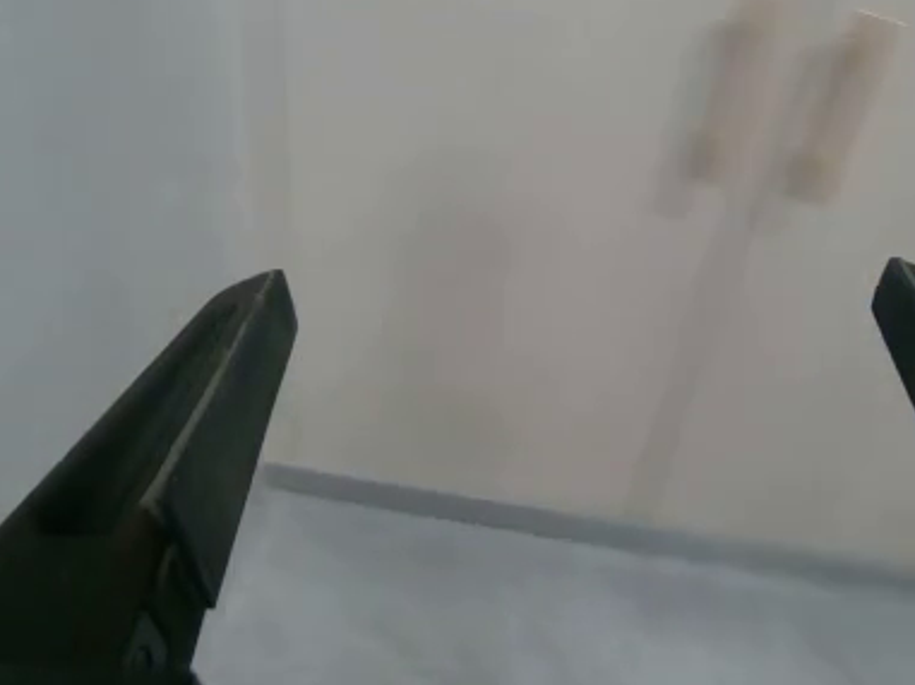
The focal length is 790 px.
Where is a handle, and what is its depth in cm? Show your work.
Pixel: (865, 44)
Endpoints: (806, 198), (878, 14)
Span in the image = √((878 - 806)² + (198 - 14)²) = 198 px
Real span ≈ 14.0 cm
Depth = focal length × real span / span in the image = 790 × 14.0 / 198 = 55.9 cm
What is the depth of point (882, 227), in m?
0.631
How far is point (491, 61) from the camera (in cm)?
57.2
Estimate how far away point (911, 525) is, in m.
0.850
